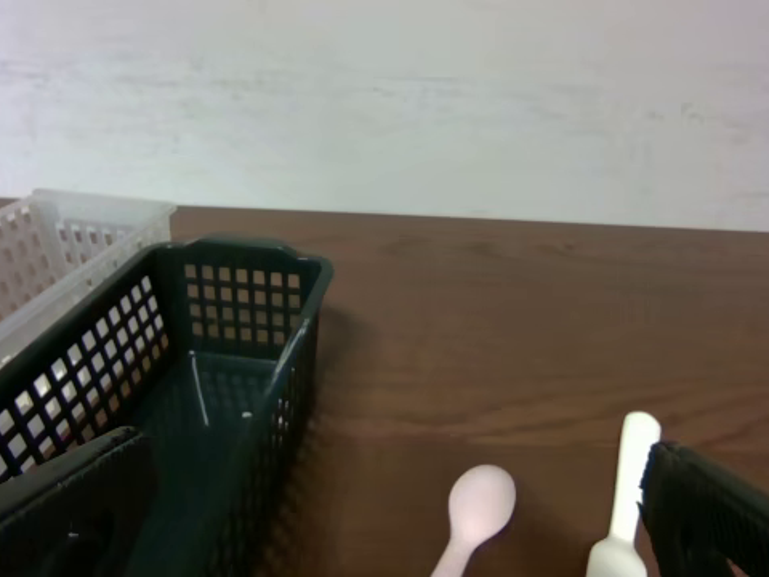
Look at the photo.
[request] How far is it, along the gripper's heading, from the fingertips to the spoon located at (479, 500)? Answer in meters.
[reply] Roughly 0.135 m ahead of the tips.
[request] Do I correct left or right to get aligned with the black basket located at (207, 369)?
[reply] It's left for the black basket located at (207, 369).
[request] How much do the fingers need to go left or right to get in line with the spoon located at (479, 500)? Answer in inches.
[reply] Maybe 1.8 in to the right.
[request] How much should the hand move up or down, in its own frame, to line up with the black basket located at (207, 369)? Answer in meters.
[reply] Move the gripper 0.133 m down.
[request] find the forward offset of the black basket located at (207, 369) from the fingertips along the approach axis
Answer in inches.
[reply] The black basket located at (207, 369): 9.2 in.
